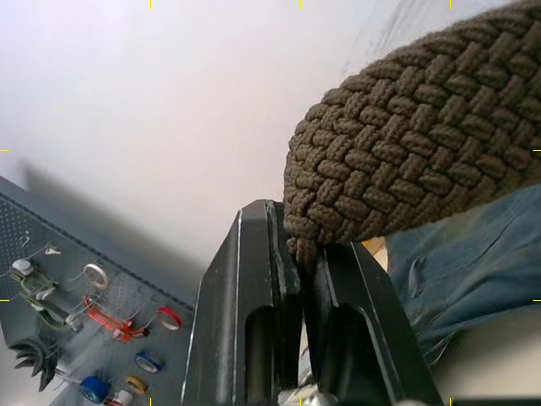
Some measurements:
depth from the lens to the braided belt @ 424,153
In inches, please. 2.5 in.
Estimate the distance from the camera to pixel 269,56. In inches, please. 24.0 in.
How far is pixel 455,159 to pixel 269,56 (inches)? 23.8 in.
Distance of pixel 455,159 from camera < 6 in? Yes.
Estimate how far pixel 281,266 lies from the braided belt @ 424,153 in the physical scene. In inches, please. 1.4 in.
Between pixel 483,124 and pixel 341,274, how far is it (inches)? 1.5 in.
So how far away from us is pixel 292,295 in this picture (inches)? 2.4 in.
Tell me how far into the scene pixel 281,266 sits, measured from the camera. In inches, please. 2.6 in.
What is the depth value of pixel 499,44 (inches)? 2.5 in.
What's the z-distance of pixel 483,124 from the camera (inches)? 2.4 in.
